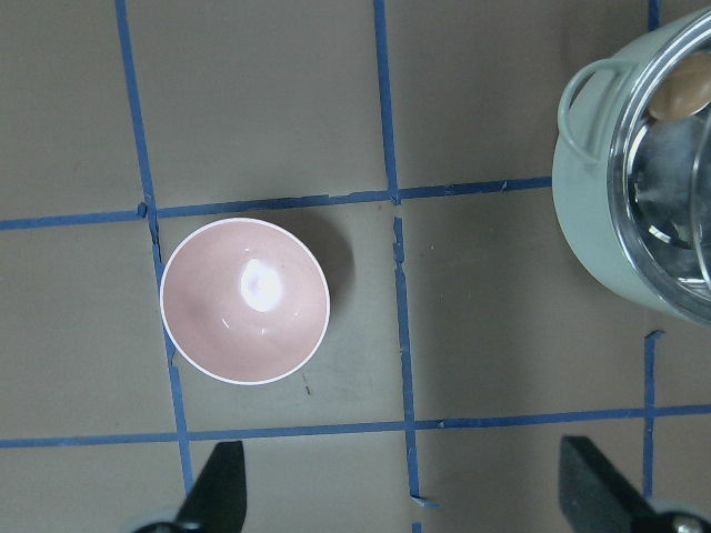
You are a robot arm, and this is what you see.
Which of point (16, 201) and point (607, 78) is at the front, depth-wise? point (607, 78)
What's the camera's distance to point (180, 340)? ~18.2 in
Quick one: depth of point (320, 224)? ~19.8 in
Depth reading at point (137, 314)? ~20.8 in
